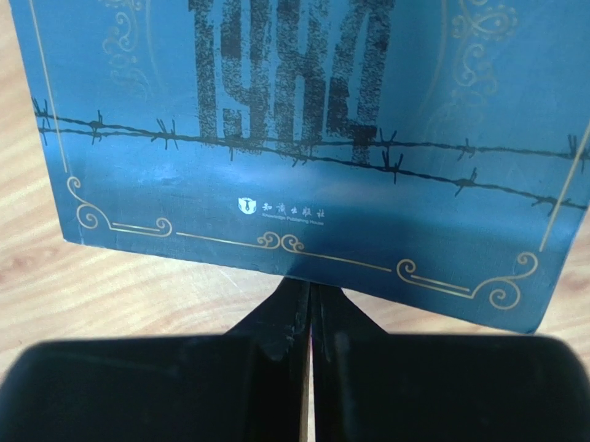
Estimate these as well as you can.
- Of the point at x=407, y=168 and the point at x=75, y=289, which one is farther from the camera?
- the point at x=75, y=289
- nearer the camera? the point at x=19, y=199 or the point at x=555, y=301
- the point at x=555, y=301
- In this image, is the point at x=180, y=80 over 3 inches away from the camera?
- yep
